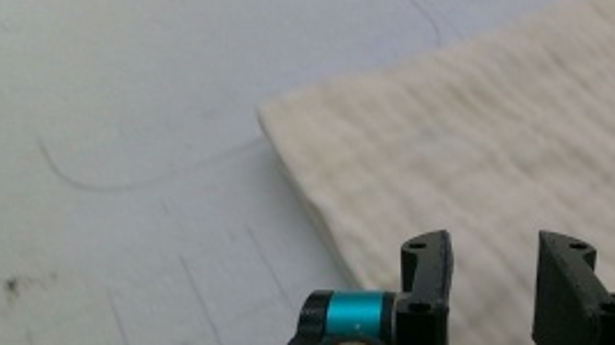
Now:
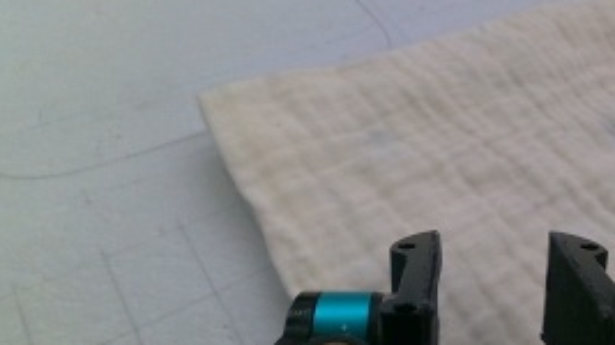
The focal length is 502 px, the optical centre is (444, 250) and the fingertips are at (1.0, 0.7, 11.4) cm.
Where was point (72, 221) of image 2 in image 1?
[153, 229]
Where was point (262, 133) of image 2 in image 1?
[319, 138]
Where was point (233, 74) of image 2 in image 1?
[291, 78]
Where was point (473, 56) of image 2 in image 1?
[514, 44]
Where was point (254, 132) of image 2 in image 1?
[312, 138]
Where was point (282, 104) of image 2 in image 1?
[334, 110]
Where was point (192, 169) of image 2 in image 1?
[257, 174]
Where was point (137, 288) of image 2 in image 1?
[213, 291]
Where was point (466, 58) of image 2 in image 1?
[507, 47]
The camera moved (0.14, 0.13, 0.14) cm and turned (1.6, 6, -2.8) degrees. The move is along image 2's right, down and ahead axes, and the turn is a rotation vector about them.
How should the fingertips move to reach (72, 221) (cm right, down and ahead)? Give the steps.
Same point in image 1: (153, 229)
Lens distortion: small
Without the rotation = (153, 229) rotated by (-1.6, -6, 2.8) degrees = (80, 226)
Shift in x = 80 − 72 = 8 px, too small to triangulate
Estimated depth ≈ 13.3 cm
Right of the camera = (x − centre x) × depth ÷ focal length = (72 − 444) × 13.3 ÷ 502 = -9.9 cm
Down from the camera = (y − centre y) × depth ÷ focal length = (221 − 250) × 13.3 ÷ 502 = -0.8 cm
From the fingertips = (right, down, depth) − fingertips = (-9.9, -0.8, 13.3) − (1.0, 0.7, 11.4) = (-10.9, -1.5, 1.9) cm
Between the fingers? no
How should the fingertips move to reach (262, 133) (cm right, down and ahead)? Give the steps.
Same point in image 1: (319, 138)
Lens distortion: small
Without the rotation = (319, 138) rotated by (-1.6, -6, 2.8) degrees = (268, 142)
Shift in y = 142 − 133 = 9 px, too small to triangulate
Estimated depth ≈ 15.0 cm
Right of the camera = (x − centre x) × depth ÷ focal length = (262 − 444) × 15.0 ÷ 502 = -5.4 cm
Down from the camera = (y − centre y) × depth ÷ focal length = (133 − 250) × 15.0 ÷ 502 = -3.5 cm
From the fingertips = (right, down, depth) − fingertips = (-5.4, -3.5, 15.0) − (1.0, 0.7, 11.4) = (-6.4, -4.2, 3.6) cm
Between the fingers? no
